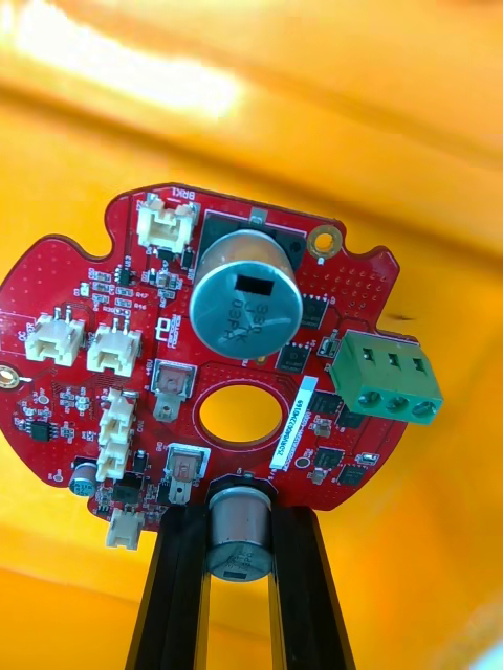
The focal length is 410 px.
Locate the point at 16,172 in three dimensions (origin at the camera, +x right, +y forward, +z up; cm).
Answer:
(-7.9, 14.2, 5.3)

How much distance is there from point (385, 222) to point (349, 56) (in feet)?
0.175

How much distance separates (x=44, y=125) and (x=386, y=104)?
11.1 cm

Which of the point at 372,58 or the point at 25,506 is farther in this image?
the point at 25,506

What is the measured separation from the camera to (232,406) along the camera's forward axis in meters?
0.177

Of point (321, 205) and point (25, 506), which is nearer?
point (321, 205)

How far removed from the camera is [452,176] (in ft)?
0.449

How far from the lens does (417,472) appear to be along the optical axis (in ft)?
0.626

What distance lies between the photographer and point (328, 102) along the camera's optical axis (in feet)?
0.424

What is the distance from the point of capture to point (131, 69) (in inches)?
5.01

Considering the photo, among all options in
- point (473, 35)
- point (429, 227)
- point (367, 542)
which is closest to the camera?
point (473, 35)

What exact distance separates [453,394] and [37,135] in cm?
18.8

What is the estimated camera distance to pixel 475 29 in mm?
119

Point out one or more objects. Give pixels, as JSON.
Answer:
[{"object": "round red circuit board", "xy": [115, 344]}]

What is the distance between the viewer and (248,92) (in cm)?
12.9

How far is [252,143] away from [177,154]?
0.025 meters

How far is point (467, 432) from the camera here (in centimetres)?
17.5

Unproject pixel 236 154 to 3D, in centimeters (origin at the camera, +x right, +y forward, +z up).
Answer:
(-0.2, 13.7, 5.7)
